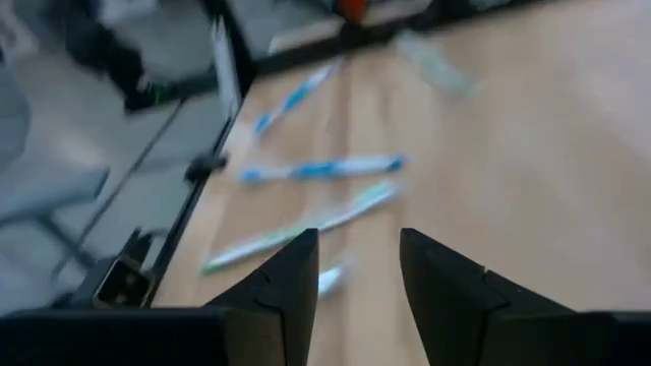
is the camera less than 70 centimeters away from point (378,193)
Yep.
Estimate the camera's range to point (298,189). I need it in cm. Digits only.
34
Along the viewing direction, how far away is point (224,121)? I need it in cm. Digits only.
51
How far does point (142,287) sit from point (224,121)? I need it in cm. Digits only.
29
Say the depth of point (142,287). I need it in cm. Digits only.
29
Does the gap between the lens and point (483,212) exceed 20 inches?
Nope.
